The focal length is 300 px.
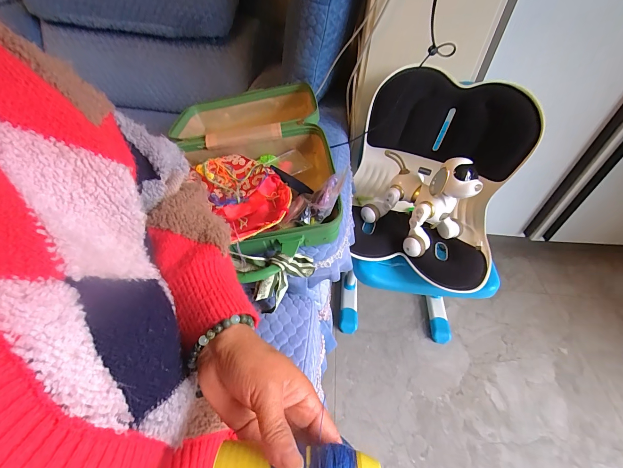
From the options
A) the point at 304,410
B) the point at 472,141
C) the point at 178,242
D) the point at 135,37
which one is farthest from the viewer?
the point at 135,37

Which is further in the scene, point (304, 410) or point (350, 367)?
point (350, 367)

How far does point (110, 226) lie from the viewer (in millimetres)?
221

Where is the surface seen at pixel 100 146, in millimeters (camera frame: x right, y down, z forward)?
(-143, -59, 203)

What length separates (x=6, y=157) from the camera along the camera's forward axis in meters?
0.169

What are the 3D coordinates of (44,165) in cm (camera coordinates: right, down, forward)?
(-16.3, -4.2, 18.3)

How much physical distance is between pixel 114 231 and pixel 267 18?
1192 millimetres

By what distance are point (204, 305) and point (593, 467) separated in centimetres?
109.8

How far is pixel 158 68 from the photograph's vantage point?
1.066 meters

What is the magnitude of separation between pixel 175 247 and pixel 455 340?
3.220ft

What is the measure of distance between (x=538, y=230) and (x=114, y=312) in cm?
147.2

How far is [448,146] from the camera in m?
0.818

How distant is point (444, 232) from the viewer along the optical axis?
80.6 centimetres

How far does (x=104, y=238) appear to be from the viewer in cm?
22.0

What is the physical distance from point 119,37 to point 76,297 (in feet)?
4.038

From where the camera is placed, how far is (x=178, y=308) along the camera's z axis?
276 mm

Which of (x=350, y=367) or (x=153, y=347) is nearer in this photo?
(x=153, y=347)

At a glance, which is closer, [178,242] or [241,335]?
[241,335]

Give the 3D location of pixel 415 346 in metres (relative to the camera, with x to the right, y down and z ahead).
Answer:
(0.338, 0.367, 0.976)

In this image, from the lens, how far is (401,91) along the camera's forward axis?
76.1cm

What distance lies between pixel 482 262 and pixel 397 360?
40.9 centimetres

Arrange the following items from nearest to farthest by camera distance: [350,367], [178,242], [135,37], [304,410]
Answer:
1. [304,410]
2. [178,242]
3. [350,367]
4. [135,37]

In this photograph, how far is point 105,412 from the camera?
0.568ft
